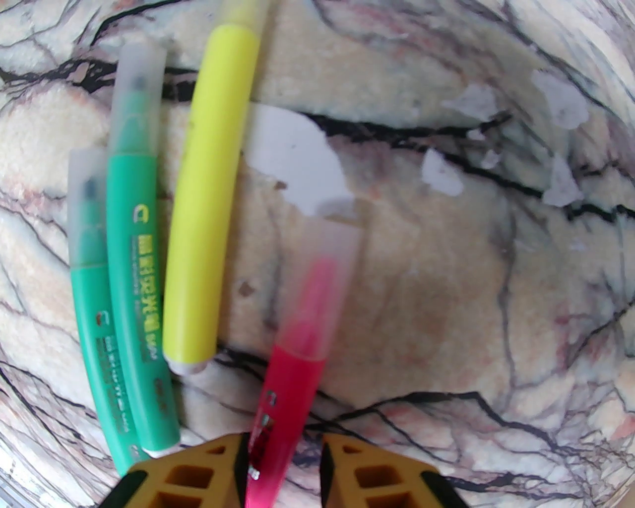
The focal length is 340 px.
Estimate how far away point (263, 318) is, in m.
0.096
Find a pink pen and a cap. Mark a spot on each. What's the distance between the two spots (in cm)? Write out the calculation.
Pink pen: pixel (325, 262), depth ≈ 8.9 cm
Cap: pixel (89, 162), depth ≈ 8.4 cm
Offset in the image plane ≈ 7.5 cm
Depth offset = 8.9 - 8.4 = 0.5 cm
Total distance = √(offset in the image plane² + depth offset²) = √(7.5² + 0.5²) = 7.5 cm
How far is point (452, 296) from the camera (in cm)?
9.3
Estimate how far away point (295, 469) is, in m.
0.104
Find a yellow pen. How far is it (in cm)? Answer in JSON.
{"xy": [197, 247], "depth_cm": 8.2}
